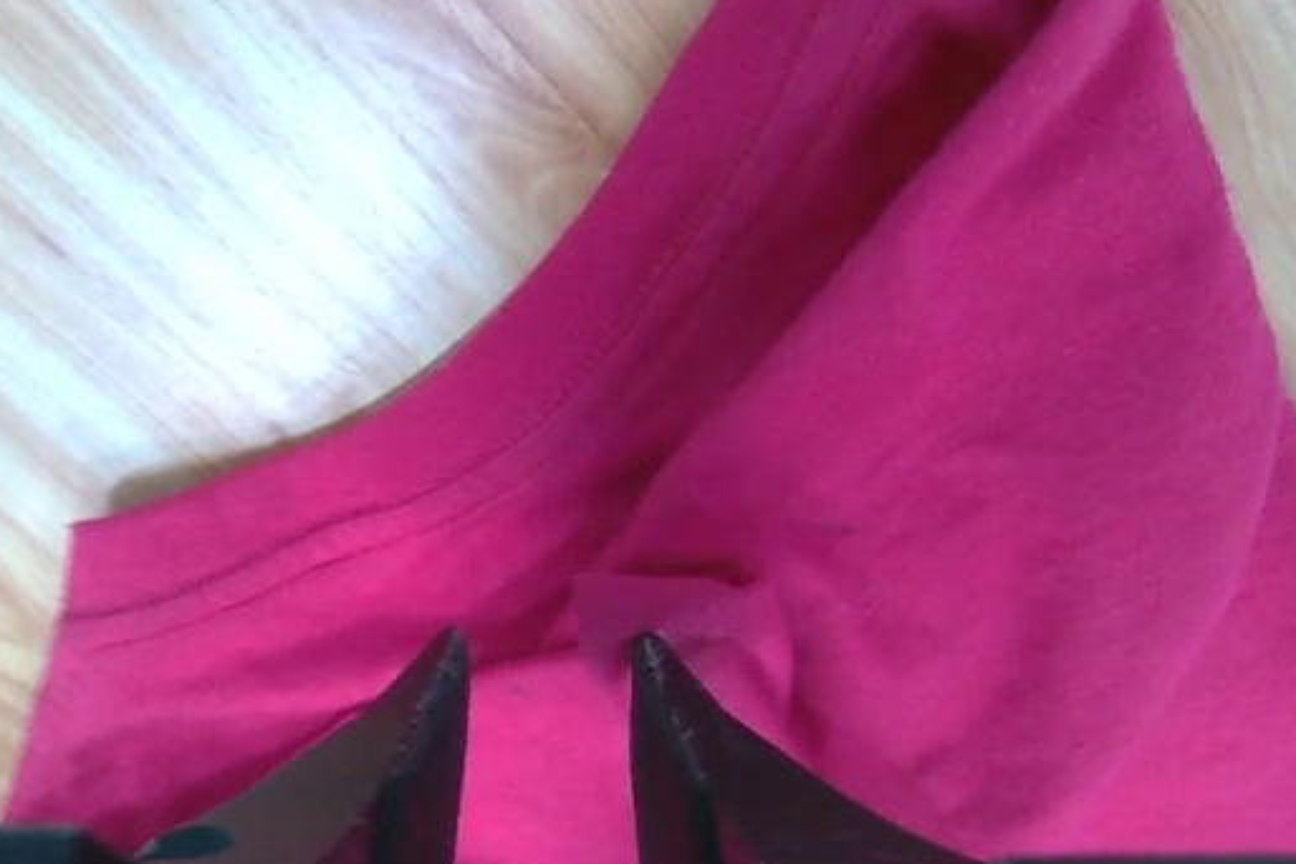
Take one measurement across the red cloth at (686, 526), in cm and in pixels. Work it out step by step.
Actual size ≈ 23.4 cm
Edge pixels: (17, 790), (1258, 301)
Size in pixels = √((1258 − 17)² + (790 − 301)²) = 1334 px
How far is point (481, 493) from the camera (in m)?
0.158
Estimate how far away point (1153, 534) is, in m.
0.152
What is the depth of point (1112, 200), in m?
0.130
